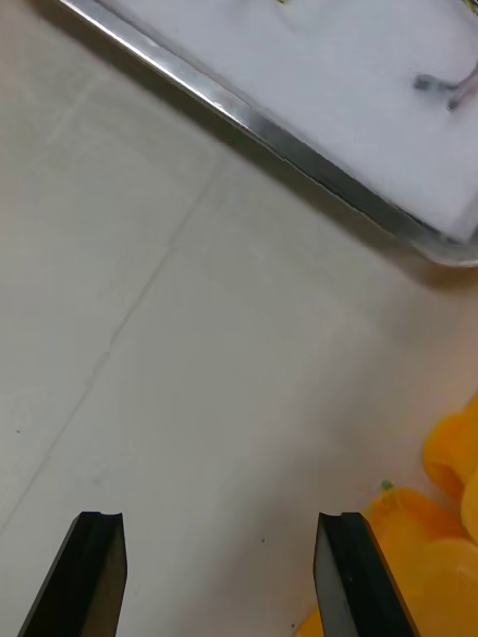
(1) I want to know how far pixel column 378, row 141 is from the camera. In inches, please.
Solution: 9.9 in
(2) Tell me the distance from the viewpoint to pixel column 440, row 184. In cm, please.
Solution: 25.4 cm
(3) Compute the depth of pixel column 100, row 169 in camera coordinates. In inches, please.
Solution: 10.1 in
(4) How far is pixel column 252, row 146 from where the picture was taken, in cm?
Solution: 25.4 cm
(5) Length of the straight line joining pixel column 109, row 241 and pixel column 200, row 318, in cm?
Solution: 7.2 cm
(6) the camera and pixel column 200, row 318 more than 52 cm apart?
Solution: No
